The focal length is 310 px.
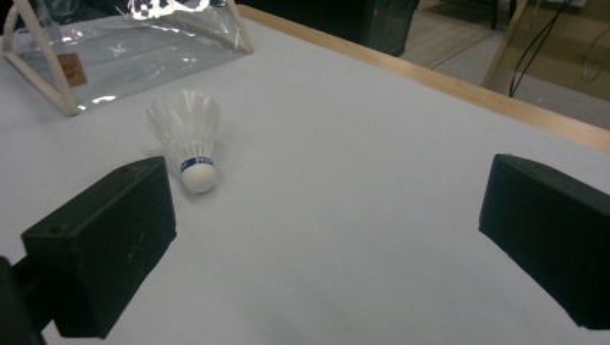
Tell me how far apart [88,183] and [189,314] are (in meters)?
0.151

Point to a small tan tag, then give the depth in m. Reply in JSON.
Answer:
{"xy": [69, 69], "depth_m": 0.308}

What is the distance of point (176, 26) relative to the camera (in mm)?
520

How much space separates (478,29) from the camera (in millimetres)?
2804

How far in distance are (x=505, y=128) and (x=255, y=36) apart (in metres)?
0.387

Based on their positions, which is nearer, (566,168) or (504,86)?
(566,168)

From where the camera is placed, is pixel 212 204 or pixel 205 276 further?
pixel 212 204

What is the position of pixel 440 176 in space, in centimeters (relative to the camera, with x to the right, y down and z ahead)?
(12.2, 0.2, 27.8)

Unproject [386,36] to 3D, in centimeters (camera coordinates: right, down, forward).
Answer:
(48.4, -80.2, 182.1)

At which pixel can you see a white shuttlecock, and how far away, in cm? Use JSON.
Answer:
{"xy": [189, 135], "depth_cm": 25.1}

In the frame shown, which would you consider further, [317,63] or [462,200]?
[317,63]

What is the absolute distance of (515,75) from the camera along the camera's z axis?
4.270 feet

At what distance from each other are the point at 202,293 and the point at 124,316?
44mm

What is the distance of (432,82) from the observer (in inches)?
17.38

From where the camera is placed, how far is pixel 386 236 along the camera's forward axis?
228 mm

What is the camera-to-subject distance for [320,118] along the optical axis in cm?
33.8

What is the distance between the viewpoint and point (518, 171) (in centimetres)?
7.7

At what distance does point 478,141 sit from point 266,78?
10.13 inches

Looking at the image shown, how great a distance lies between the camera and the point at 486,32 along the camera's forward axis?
2746mm
